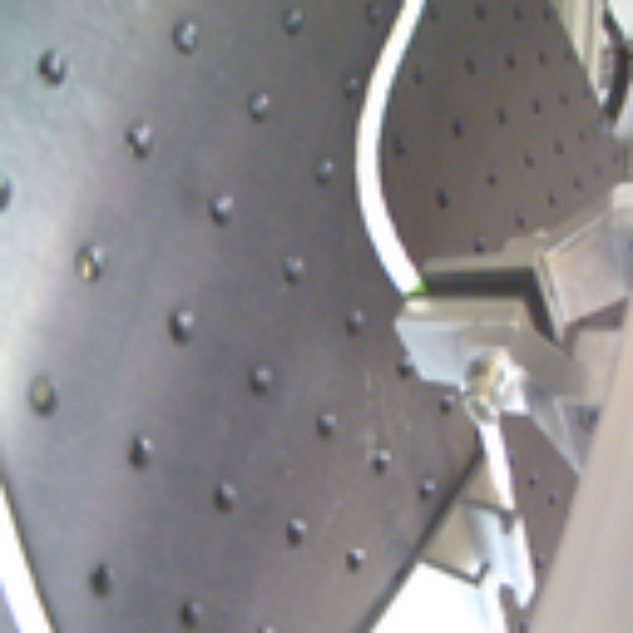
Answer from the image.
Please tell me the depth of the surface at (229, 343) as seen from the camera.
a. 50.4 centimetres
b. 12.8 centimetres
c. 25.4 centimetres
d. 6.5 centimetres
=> b
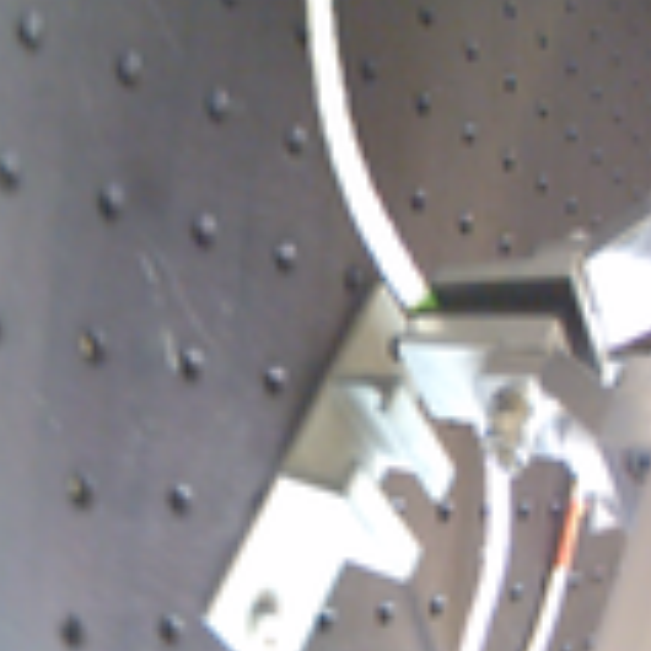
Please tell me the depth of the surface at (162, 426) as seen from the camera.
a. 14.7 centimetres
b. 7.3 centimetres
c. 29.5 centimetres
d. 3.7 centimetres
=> a
